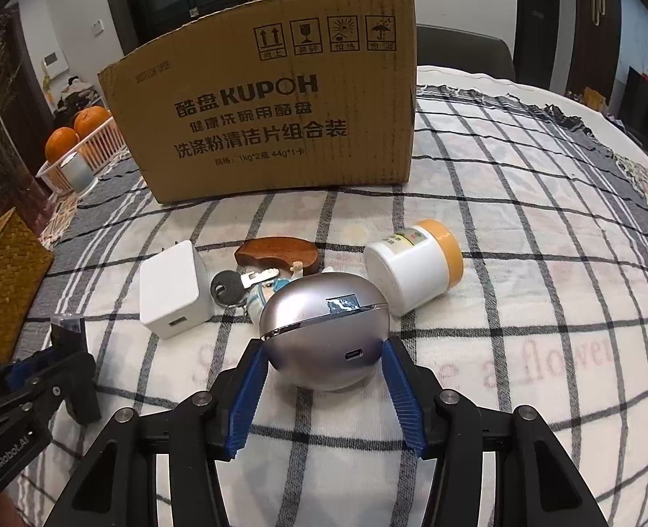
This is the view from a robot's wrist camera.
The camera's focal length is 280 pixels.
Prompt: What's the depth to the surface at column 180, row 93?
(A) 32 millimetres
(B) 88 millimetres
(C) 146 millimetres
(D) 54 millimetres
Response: (C) 146 millimetres

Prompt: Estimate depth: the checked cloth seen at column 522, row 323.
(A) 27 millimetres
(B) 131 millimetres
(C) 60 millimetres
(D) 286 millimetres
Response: (B) 131 millimetres

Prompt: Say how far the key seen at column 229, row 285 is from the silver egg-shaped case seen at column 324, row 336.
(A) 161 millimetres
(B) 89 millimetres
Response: (B) 89 millimetres

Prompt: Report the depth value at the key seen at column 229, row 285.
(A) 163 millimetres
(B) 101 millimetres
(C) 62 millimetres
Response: (A) 163 millimetres

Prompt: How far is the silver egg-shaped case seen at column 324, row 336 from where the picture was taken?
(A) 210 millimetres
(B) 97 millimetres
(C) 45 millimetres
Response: (B) 97 millimetres

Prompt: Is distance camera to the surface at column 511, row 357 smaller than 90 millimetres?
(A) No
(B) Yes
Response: (A) No

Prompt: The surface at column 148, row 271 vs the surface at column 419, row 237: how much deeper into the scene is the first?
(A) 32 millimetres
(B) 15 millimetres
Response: (A) 32 millimetres

